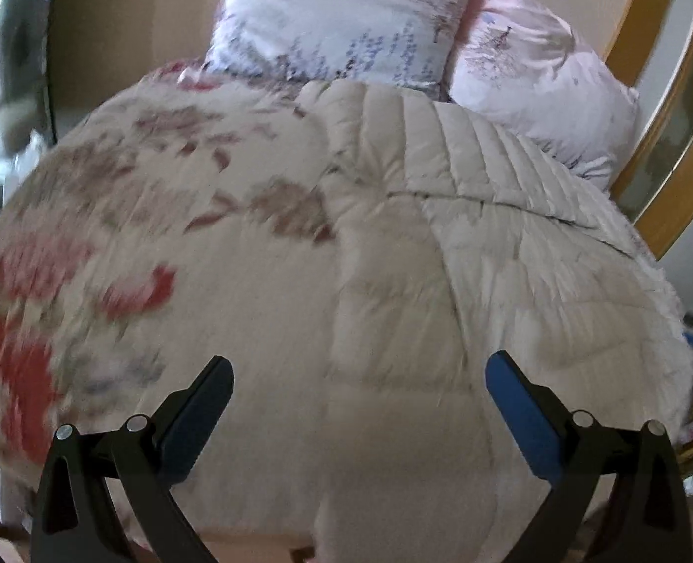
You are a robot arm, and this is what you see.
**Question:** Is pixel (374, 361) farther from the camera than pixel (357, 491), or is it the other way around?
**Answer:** Pixel (374, 361).

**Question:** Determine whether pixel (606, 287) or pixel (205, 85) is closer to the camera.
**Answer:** Pixel (606, 287).

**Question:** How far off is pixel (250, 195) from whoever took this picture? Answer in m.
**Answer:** Around 0.204 metres.

